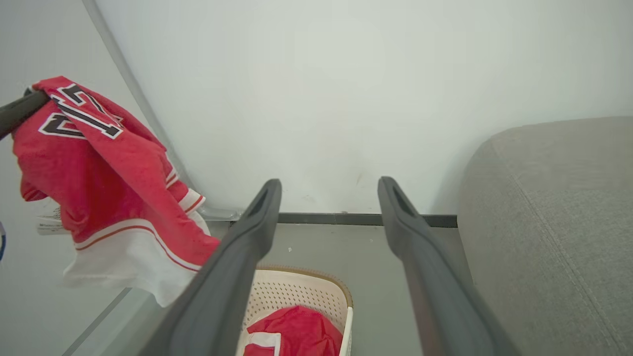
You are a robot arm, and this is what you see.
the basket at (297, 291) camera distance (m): 0.520
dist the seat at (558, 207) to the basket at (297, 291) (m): 0.457
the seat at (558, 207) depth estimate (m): 0.260
